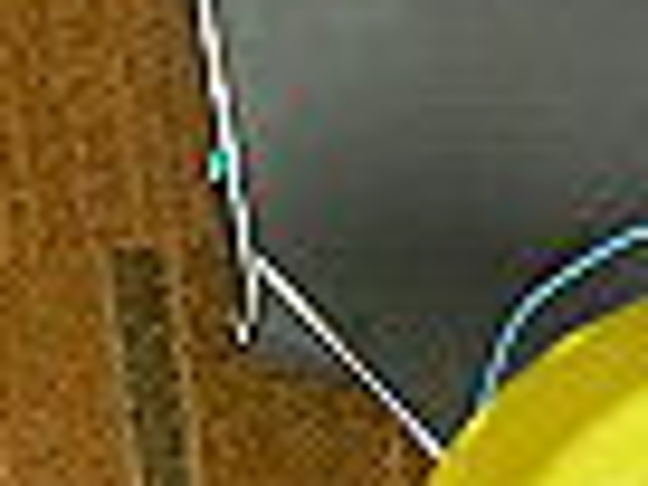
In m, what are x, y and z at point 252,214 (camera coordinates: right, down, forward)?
(-0.033, -0.013, 0.397)

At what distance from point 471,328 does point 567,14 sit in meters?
0.143

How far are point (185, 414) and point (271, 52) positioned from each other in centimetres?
42.5

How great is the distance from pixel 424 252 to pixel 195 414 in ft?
1.288

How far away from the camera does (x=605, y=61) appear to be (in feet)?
1.299

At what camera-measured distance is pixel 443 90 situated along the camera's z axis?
0.397m

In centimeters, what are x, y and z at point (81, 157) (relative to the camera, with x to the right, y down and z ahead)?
(-19.5, -6.9, 68.4)

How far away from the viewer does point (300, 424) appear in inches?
29.13

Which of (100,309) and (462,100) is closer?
(462,100)

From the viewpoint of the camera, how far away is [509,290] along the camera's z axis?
40.3 cm

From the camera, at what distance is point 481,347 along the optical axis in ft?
1.330

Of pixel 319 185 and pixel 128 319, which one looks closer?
pixel 319 185

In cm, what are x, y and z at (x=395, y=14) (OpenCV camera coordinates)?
(3.0, -10.0, 39.3)

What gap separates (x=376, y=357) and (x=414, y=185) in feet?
0.264

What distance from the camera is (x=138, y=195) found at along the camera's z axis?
2.266 ft

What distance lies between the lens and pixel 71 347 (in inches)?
28.10

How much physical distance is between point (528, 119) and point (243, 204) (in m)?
0.131

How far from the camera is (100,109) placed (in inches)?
26.61

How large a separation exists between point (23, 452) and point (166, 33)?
14.89 inches

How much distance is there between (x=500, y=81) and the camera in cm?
39.7

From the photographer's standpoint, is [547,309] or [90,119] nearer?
[547,309]
